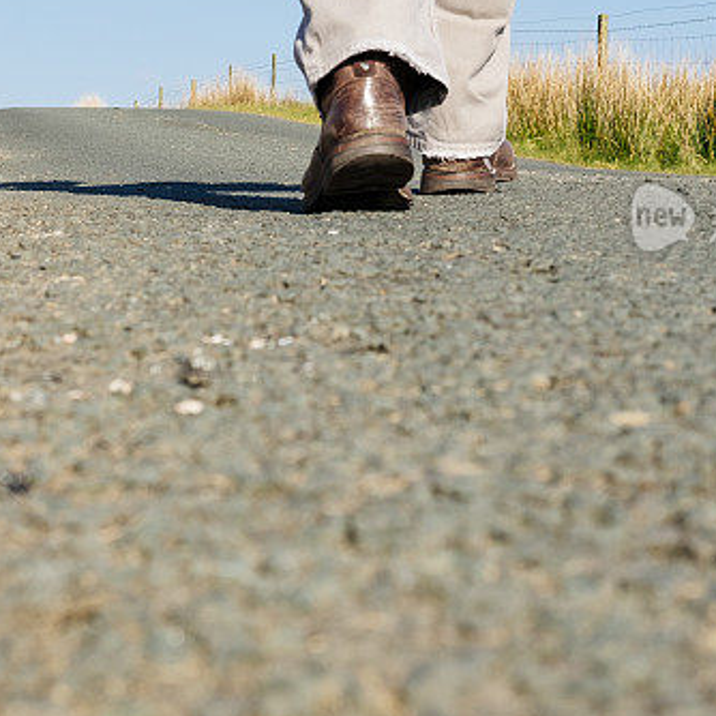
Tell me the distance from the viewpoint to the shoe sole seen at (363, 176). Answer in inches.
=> Maybe 66.3 in.
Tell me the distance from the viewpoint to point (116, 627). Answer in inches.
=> Maybe 37.5 in.
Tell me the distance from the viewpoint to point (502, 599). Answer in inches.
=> Maybe 38.1 in.
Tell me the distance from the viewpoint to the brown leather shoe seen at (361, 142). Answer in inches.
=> Maybe 64.0 in.
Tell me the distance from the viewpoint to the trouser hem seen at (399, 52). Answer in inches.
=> Maybe 64.3 in.
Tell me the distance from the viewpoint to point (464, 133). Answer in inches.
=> Maybe 77.7 in.
